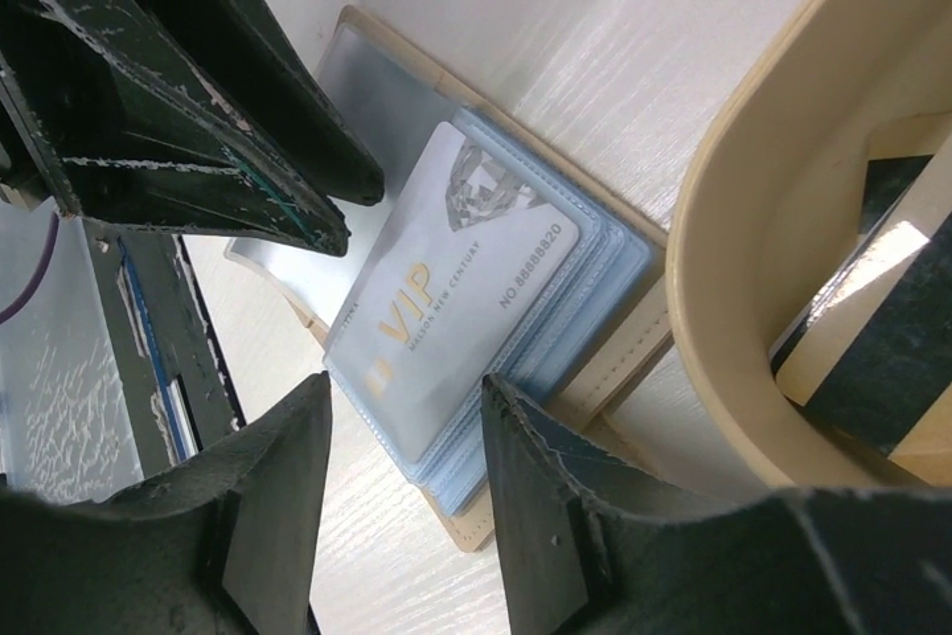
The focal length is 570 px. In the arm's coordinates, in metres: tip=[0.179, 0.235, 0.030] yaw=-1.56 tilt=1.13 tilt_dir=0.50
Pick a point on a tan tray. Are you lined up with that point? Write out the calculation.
Tan tray: pixel (860, 80)
Going straight down, the gripper lands at: (443, 380)
Error right in the image ≈ 0.095 m
Error up in the image ≈ 0.052 m
Image right, in the arm's axes = (cos(yaw), sin(yaw)) = (cos(-1.56), sin(-1.56)) = (0.011, -1.000)
Image up, in the arm's axes = (-sin(yaw), cos(yaw)) = (1.000, 0.011)
Move = error right * image right + error up * image up = 0.095 * (0.011, -1.000) + 0.052 * (1.000, 0.011) = (0.053, -0.094) m
New position = tip + move = (0.179, 0.235) + (0.053, -0.094) = (0.232, 0.141) m
Distance to move = sqrt(0.053^2 + (-0.094)^2) = 0.108 m
Lined up (within 0.02 m)? 0.108 >= 0.02, so no
